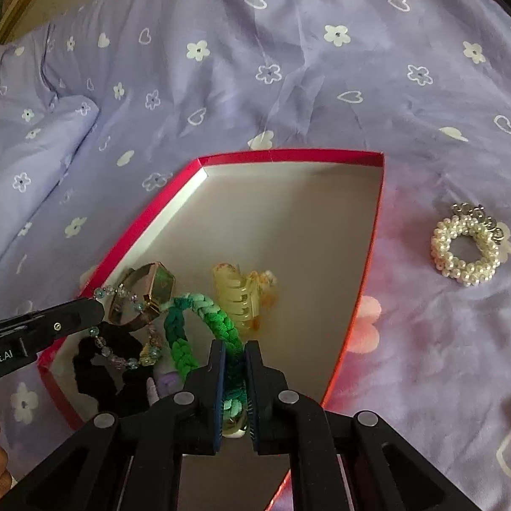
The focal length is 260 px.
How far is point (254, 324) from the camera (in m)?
0.152
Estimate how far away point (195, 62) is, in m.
0.336
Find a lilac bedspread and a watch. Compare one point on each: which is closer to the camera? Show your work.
Lilac bedspread: pixel (39, 153), depth ~ 41.5 cm
Watch: pixel (159, 278), depth ~ 18.9 cm
Comparison: 18.9 < 41.5
Answer: watch
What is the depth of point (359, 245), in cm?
15.9
